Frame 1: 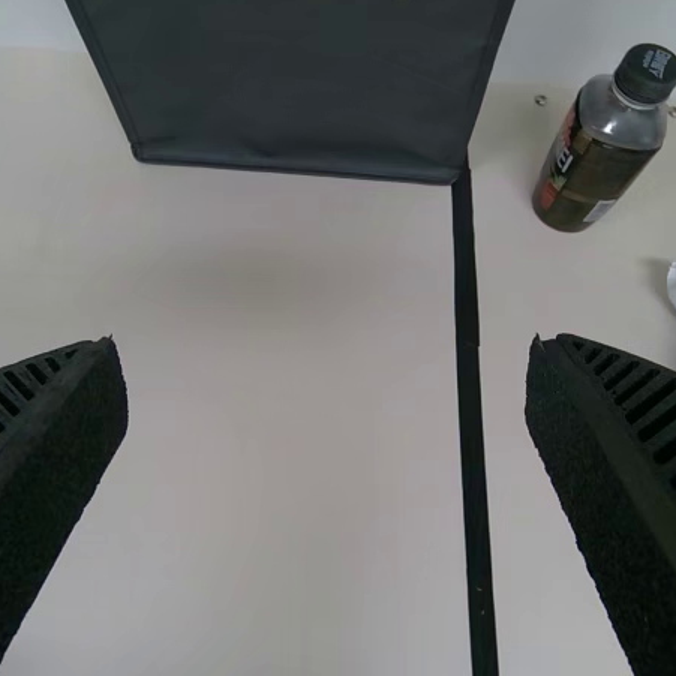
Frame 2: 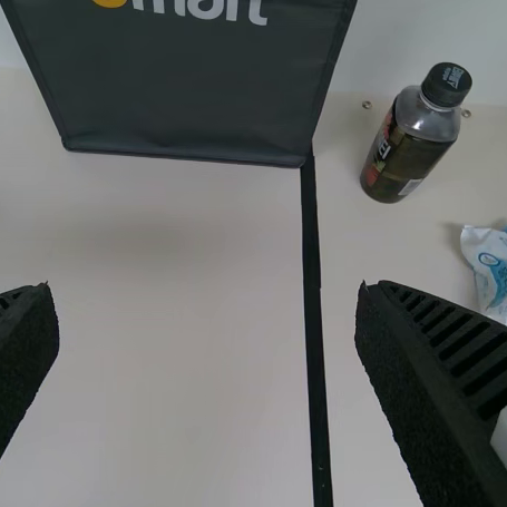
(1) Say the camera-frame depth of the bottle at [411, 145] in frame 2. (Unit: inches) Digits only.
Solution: 16.9
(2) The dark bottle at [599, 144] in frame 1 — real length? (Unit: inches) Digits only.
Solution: 6.6
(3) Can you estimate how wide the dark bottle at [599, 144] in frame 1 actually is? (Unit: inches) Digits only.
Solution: 2.7
